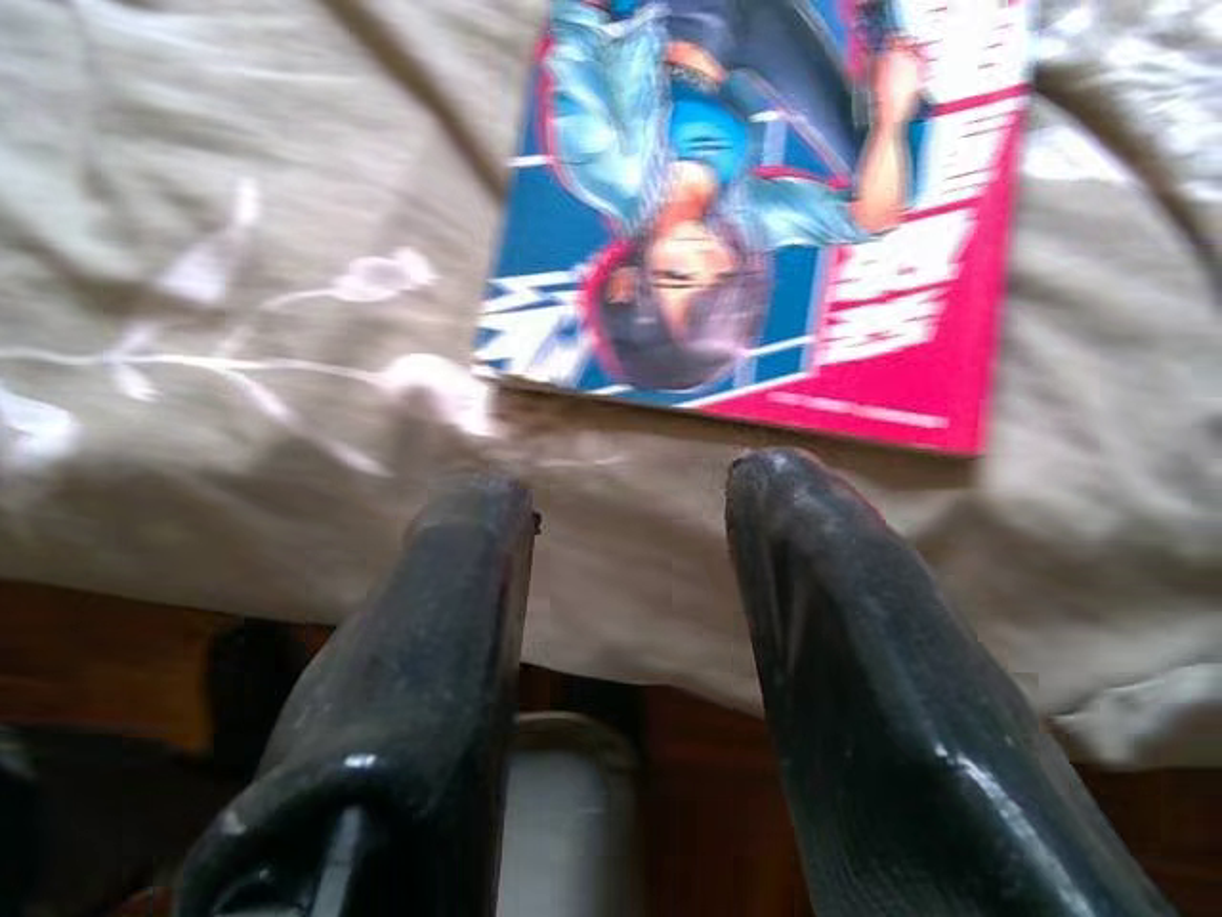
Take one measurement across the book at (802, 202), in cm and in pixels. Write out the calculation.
Physical size ≈ 14.5 cm
Edge pixels: (510, 165), (1006, 229)
Size in pixels = √((1006 − 510)² + (229 − 165)²) = 500 px
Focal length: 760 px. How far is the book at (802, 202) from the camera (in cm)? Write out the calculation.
Depth = focal length × physical size / size in pixels = 760 × 14.5 / 500 = 22.0 cm
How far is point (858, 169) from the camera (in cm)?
22.0
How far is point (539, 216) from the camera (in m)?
0.224
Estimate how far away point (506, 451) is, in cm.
23.1
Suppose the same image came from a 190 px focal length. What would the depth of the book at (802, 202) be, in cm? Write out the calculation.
Depth = focal length × physical size / size in pixels = 190 × 14.5 / 500 = 5.5 cm
